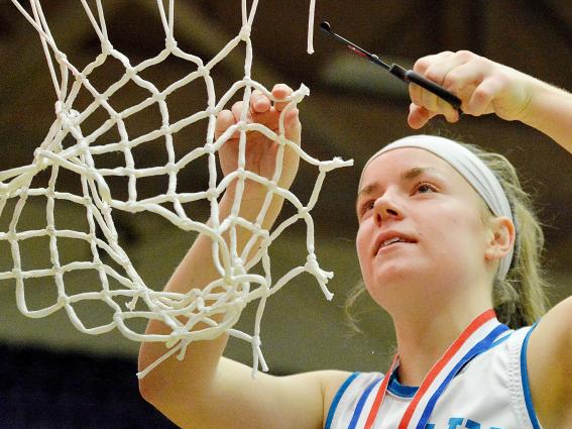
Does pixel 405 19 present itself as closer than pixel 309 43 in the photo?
No

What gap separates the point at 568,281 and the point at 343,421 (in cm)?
941

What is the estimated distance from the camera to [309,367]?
11.5 m

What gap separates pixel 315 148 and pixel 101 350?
229 cm

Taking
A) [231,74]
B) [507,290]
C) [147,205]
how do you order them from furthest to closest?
1. [231,74]
2. [507,290]
3. [147,205]

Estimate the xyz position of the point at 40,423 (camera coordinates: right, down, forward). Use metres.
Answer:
(-1.56, 1.33, 9.14)

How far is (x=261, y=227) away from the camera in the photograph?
2.56m

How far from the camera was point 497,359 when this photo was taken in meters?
2.42

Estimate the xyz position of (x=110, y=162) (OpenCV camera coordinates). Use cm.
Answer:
(-110, -33, 900)

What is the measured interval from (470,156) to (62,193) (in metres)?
0.78

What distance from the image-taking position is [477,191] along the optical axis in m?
2.66

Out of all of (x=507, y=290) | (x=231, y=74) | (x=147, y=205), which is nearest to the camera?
(x=147, y=205)

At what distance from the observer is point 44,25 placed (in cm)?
277

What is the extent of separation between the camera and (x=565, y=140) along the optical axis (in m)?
2.24

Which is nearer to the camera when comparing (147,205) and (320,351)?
(147,205)

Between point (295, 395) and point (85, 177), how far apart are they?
607 mm

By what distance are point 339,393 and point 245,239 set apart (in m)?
0.35

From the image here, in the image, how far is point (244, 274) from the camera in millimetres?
2390

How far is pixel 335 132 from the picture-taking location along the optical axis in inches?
400

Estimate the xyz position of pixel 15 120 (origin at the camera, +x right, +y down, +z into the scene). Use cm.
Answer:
(-192, -67, 1024)

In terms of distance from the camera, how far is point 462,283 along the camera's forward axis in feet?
8.43

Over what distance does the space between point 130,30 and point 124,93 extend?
0.79 m
